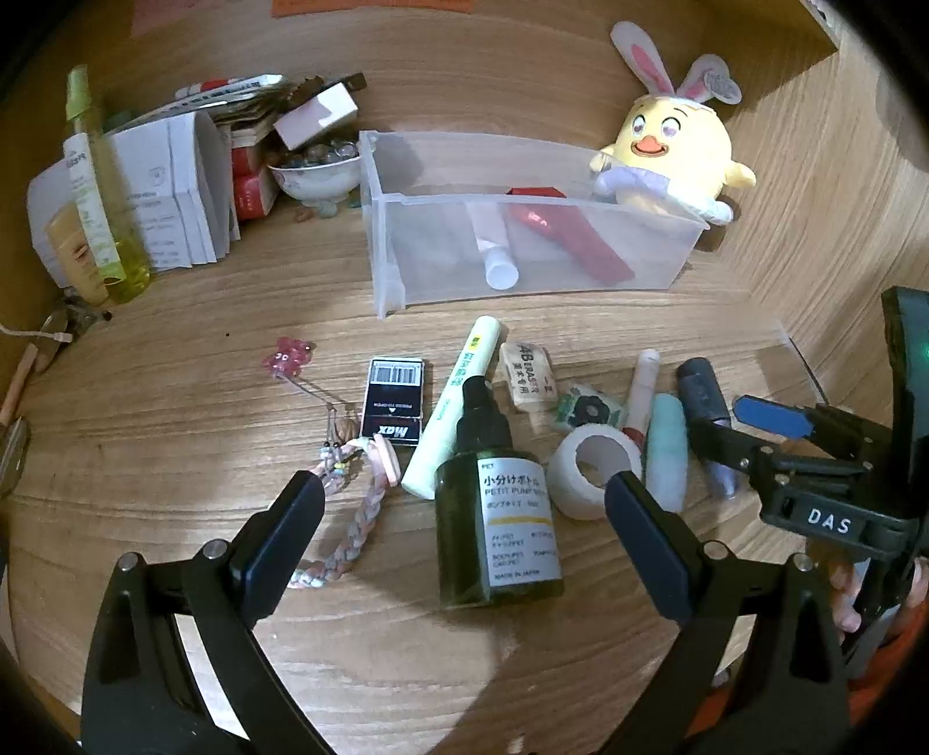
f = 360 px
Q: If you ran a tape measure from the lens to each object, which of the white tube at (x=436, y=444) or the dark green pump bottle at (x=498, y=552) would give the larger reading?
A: the white tube
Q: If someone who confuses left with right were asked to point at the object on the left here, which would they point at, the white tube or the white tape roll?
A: the white tape roll
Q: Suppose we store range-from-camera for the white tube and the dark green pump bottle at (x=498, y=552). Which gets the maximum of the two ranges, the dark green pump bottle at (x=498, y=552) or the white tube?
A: the white tube
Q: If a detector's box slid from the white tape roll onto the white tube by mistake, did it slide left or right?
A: left
